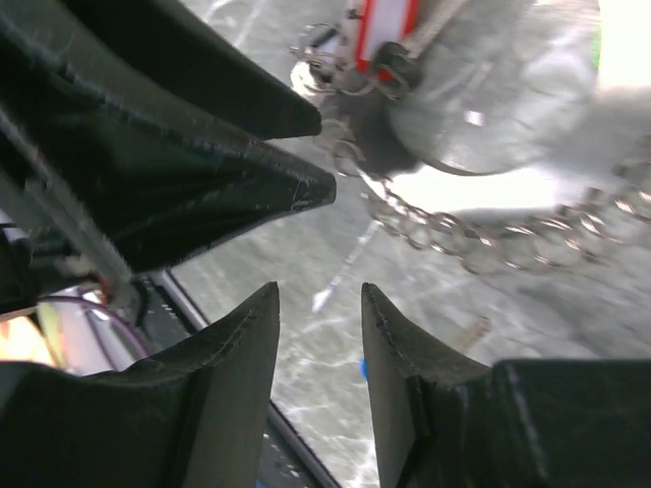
Which object lies further away from the lens, the spot at (31, 326) or the spot at (282, 126)? Answer in a sentence. Given the spot at (31, 326) and the spot at (282, 126), the farther one from the lens is the spot at (31, 326).
Which object lies further away from the lens, the spot at (155, 107) or the spot at (116, 171)? Answer in a sentence. Given the spot at (155, 107) and the spot at (116, 171), the farther one from the lens is the spot at (116, 171).
Which object lies further away from the lens, the spot at (524, 190) or the spot at (203, 324)? Answer in a sentence. Given the spot at (524, 190) and the spot at (203, 324), the farther one from the lens is the spot at (203, 324).
Give the 3D distance separating the spot at (155, 107) and the spot at (135, 31). Answer in a sentence. From the spot at (155, 107) to the spot at (135, 31) it is 5.4 cm.
Camera distance of the spot at (135, 31)? Answer in a sentence. The picture puts the spot at (135, 31) at a depth of 13.4 cm.
what is distance between the spot at (203, 324) and the spot at (31, 326)
Answer in a sentence. A string stretched from the spot at (203, 324) to the spot at (31, 326) would measure 48.8 cm.
